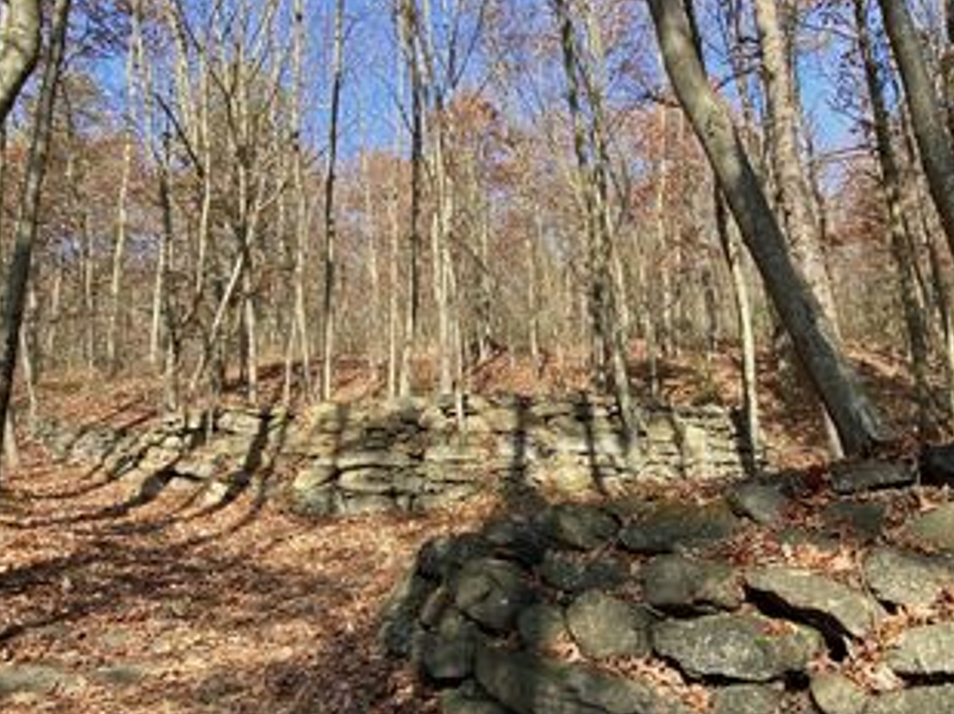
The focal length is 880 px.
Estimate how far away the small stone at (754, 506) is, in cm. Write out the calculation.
Edge pixels: (727, 494), (789, 510)
Actual size ~ 34.2 cm
Size in the image = sqrt((789 - 727)**2 + (510 - 494)**2) = 64 px
Depth = focal length * actual size / size in the image = 880 * 34.2 / 64 = 470.3 cm
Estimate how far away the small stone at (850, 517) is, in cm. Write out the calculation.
Edge pixels: (820, 518), (890, 522)
Actual size ~ 34.9 cm
Size in the image = sqrt((890 - 820)**2 + (522 - 518)**2) = 70 px
Depth = focal length * actual size / size in the image = 880 * 34.9 / 70 = 438.7 cm
